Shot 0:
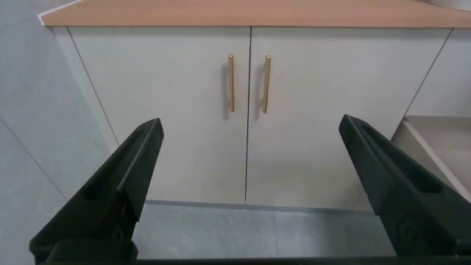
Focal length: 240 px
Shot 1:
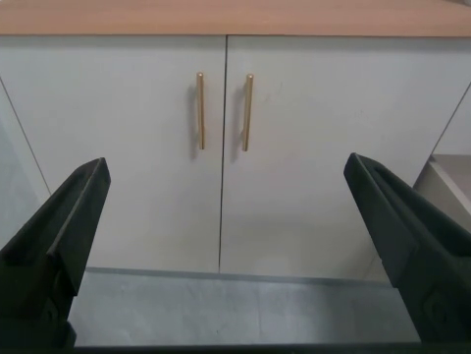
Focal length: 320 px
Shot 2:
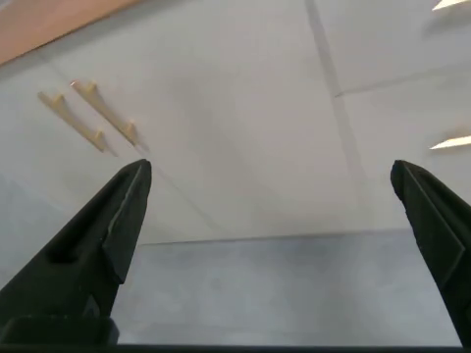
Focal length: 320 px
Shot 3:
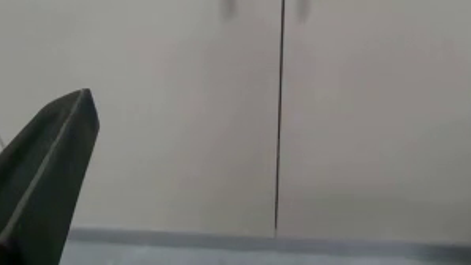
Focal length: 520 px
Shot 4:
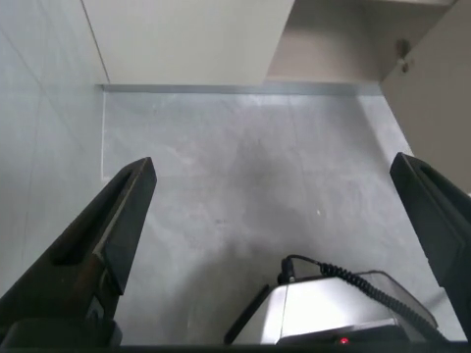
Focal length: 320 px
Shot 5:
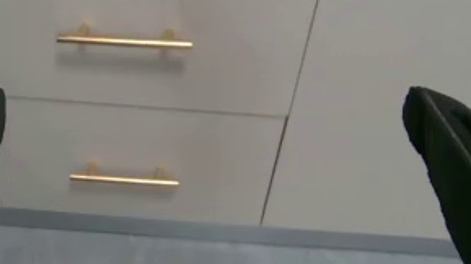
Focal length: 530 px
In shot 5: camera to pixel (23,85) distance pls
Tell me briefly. Looking through the camera, pixel (23,85) is about 623 millimetres away.
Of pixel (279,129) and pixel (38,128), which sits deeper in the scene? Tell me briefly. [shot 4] Seen from the camera, of pixel (279,129) and pixel (38,128) the further one is pixel (279,129).
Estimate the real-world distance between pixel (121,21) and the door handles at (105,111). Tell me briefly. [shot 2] From pixel (121,21) to the door handles at (105,111) it is 190 millimetres.
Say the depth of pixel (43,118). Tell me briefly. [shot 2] In camera coordinates, pixel (43,118) has a depth of 635 millimetres.
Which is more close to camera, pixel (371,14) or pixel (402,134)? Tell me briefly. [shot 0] Of pixel (371,14) and pixel (402,134), the camera is closer to pixel (371,14).
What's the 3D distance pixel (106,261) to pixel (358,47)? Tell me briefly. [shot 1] The estimated distance from pixel (358,47) to pixel (106,261) is 816 millimetres.
